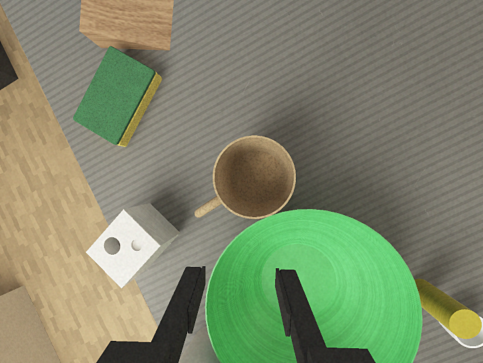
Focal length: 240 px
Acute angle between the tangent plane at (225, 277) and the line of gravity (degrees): 32°
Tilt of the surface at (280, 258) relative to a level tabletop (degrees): 0°
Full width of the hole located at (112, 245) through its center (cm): 2.0 cm
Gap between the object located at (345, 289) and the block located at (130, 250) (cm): 6.9 cm
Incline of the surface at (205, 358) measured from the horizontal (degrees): 83°
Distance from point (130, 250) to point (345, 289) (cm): 26.0 cm
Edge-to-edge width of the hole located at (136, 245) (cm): 1.3 cm
